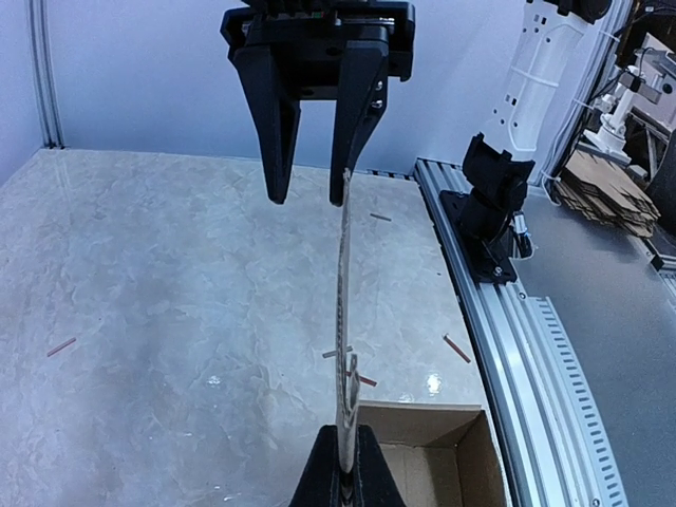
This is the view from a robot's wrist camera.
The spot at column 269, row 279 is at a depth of 16 inches.
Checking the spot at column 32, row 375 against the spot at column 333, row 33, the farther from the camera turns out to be the spot at column 32, row 375.
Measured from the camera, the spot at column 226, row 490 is 9 inches away.
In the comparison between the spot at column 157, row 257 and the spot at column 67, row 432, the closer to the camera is the spot at column 67, row 432.
